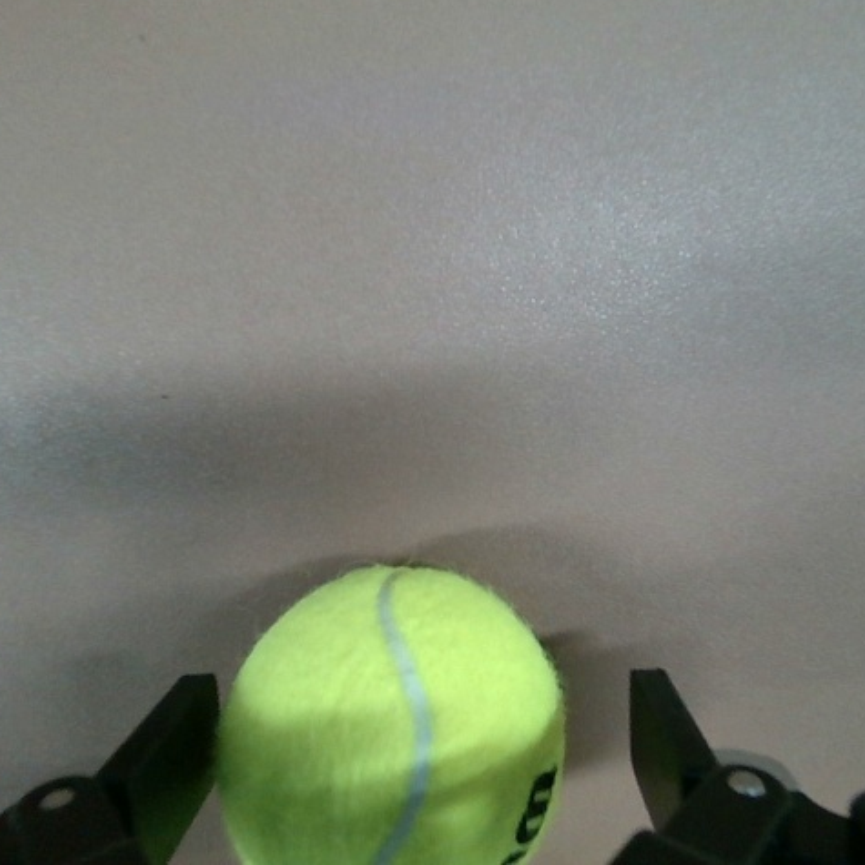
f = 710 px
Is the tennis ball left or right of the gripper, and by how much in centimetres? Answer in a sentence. For the fingers to line up with the tennis ball, the hand should shift 0.3 cm left.
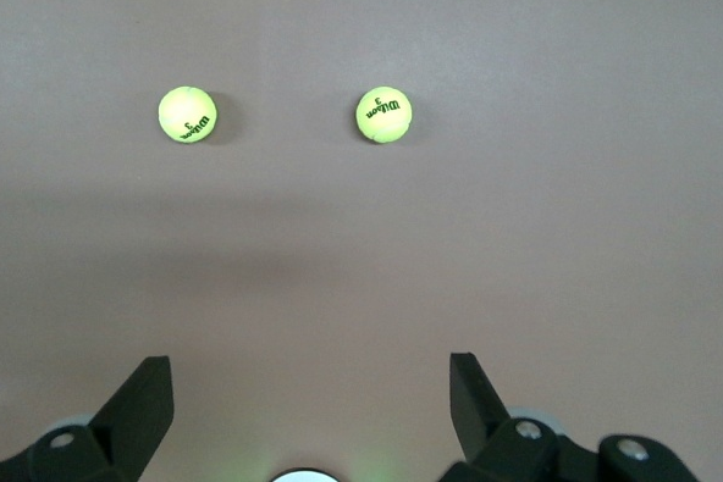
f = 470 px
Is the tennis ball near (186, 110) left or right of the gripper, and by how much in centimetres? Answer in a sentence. For the fingers to line up with the tennis ball near (186, 110), the hand should shift 16.8 cm left.
